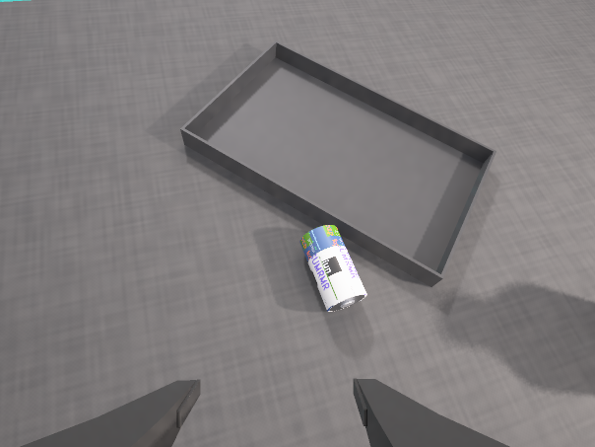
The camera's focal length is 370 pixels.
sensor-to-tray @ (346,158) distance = 36.4 cm.
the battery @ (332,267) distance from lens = 27.5 cm.
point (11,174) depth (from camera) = 32.2 cm.
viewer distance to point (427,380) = 27.4 cm.
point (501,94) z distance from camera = 43.9 cm.
